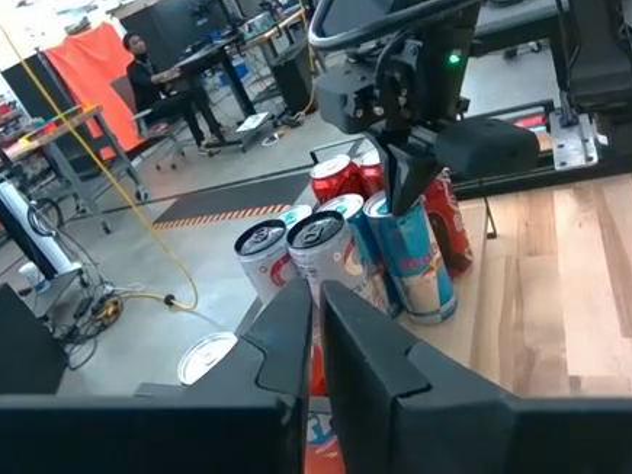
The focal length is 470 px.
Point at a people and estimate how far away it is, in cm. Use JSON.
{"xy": [169, 103], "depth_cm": 456.4}
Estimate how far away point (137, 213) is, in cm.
423.7
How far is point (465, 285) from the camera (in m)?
0.489
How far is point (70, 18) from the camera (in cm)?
544.0
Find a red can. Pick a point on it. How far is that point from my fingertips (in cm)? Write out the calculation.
Where the fingertips would meet: pixel (314, 298), depth ≈ 11.0 cm
Red can: pixel (336, 175), depth ≈ 58.1 cm
Forward = object depth − fingertip depth = 58.1 − 11.0 = 47.1 cm
Right of the fingertips ≈ 7.0 cm
Down from the fingertips ≈ -7.0 cm
Straight-line distance = √(forward² + right² + down²) = √(47.1² + 7.0² + (-7.0)²) = 48.1 cm
